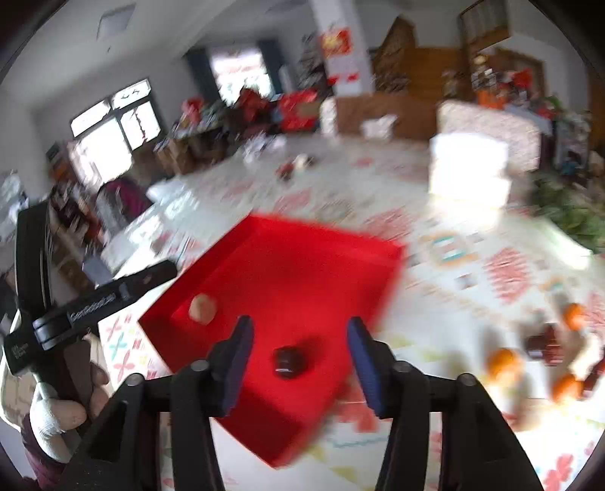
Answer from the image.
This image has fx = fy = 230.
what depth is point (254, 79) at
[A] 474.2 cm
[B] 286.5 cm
A
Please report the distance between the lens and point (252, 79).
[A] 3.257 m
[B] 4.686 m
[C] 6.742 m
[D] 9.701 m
B
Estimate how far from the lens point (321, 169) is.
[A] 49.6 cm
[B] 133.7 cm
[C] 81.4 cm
A
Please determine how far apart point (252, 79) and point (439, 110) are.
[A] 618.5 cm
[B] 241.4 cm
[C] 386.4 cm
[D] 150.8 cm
A
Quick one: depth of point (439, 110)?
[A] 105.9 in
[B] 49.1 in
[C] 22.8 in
C
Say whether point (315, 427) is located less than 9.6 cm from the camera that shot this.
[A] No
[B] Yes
A
